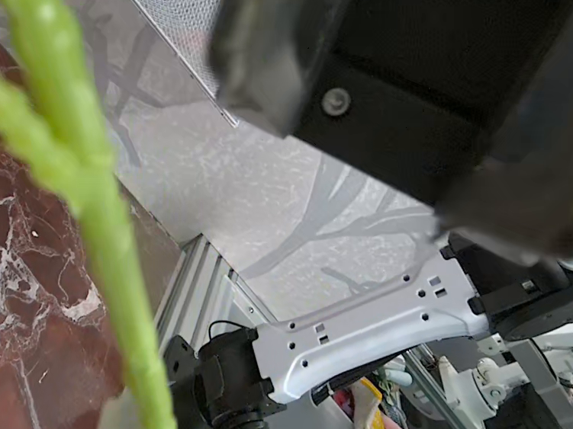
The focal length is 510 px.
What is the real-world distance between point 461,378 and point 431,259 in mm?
1022

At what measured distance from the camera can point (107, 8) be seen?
687 mm

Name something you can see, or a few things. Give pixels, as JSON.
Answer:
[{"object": "stem", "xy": [56, 54]}]

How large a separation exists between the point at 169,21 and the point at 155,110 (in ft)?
0.623

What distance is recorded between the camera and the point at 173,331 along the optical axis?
0.658 meters

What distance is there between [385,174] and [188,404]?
0.455 metres

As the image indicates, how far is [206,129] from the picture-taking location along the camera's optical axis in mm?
763

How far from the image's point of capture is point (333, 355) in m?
0.489

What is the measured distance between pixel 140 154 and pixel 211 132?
0.120 meters

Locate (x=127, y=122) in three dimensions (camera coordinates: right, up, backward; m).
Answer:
(-0.248, 0.135, -0.758)

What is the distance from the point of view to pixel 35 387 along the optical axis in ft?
1.465

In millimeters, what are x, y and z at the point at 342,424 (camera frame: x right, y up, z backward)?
(82, -329, -922)

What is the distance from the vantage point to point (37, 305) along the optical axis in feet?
1.615

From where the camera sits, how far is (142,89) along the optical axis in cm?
73.7

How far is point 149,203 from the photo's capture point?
2.685ft
